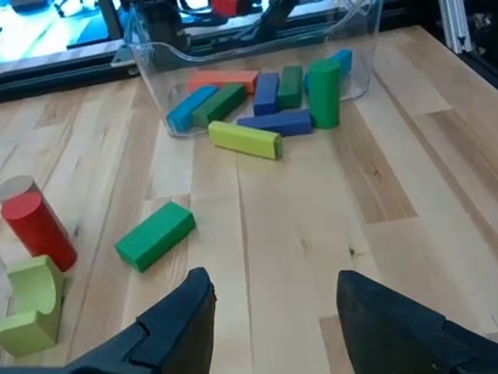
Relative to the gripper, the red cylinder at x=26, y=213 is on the left.
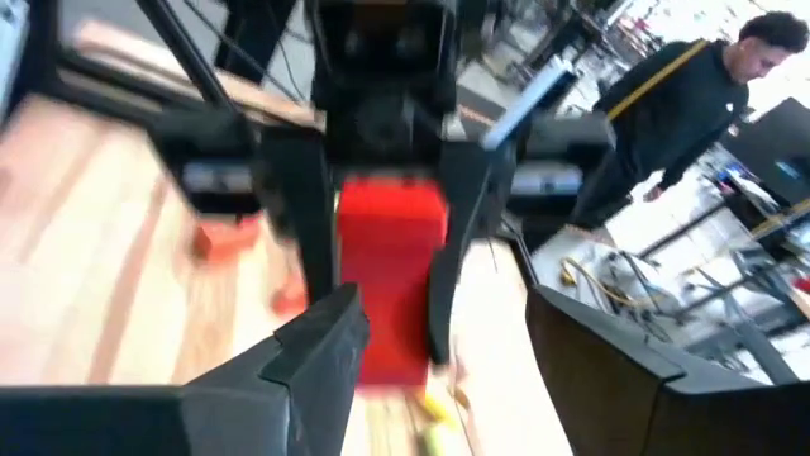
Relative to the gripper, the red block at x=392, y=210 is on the left.
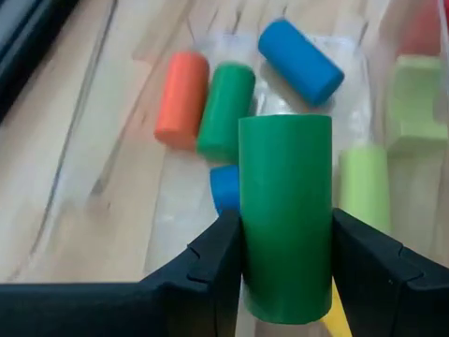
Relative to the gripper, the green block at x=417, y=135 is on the right.
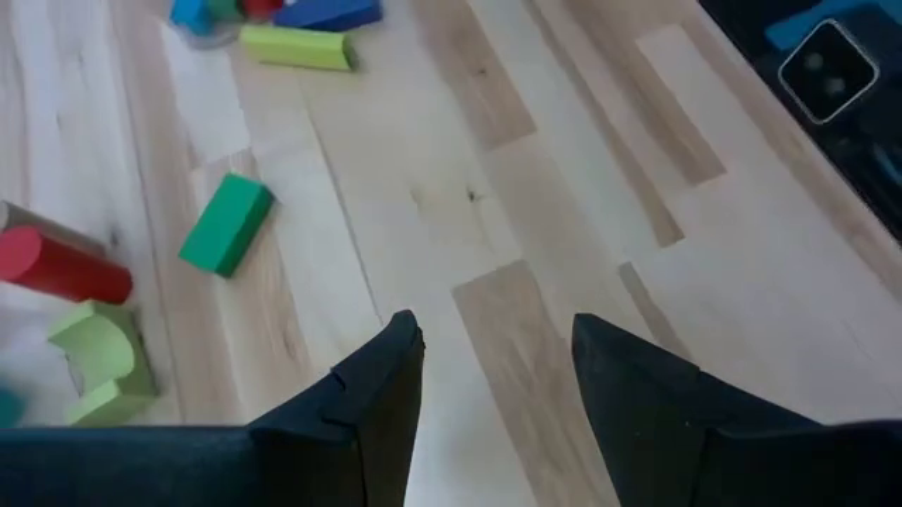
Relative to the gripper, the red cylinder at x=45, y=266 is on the left.
